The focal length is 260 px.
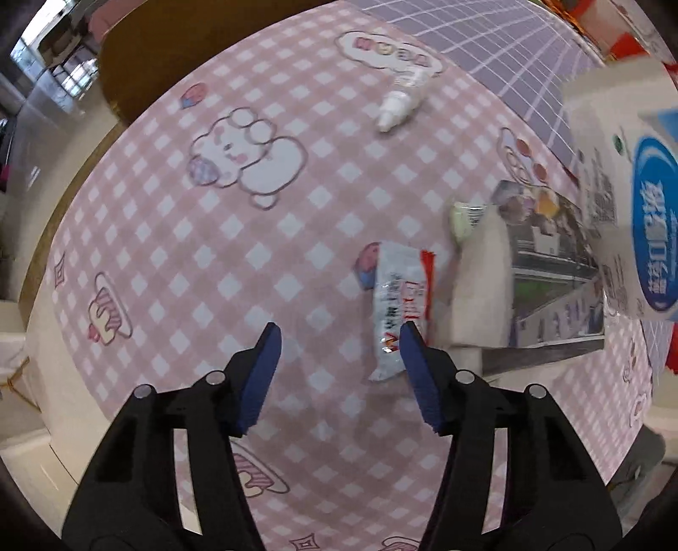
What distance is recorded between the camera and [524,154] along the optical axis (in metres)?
0.168

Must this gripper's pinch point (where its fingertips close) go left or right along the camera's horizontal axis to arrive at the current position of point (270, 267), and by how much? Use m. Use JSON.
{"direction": "left", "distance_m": 0.039}

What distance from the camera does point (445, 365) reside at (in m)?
0.082

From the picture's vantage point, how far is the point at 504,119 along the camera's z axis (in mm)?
172

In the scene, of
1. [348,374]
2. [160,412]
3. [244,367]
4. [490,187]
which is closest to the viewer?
[160,412]

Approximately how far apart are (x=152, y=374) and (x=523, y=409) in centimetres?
19.2

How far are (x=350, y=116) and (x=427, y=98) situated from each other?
6.8cm

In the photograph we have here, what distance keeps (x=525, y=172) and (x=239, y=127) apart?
220 mm

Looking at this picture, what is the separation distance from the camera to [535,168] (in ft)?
0.549

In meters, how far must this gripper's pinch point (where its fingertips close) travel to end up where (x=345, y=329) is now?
0.009

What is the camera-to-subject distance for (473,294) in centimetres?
11.2

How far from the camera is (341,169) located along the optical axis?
0.151 m

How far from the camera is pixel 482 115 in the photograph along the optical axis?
16.9cm

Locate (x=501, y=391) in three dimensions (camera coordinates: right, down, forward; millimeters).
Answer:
(55, 45, 69)

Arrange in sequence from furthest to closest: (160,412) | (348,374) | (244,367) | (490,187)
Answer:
1. (490,187)
2. (348,374)
3. (244,367)
4. (160,412)

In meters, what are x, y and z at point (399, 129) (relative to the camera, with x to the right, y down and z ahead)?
(0.039, -0.090, 0.159)

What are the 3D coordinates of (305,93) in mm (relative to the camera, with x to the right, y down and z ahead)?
(-26, -120, 158)

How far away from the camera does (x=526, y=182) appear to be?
164 millimetres

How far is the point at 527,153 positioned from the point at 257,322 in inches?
9.58

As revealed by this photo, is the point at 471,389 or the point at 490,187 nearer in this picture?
the point at 471,389

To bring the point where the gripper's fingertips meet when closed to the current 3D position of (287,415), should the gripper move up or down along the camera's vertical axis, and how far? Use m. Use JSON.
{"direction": "down", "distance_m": 0.053}

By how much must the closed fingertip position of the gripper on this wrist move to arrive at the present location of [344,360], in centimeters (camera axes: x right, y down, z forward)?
(0.2, 2.0, 0.6)

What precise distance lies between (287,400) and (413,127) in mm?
192

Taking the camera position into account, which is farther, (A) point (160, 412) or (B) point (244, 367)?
(B) point (244, 367)

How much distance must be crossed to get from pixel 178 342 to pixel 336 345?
95 millimetres

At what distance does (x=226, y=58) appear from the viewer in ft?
0.516

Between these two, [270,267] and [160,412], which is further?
[270,267]
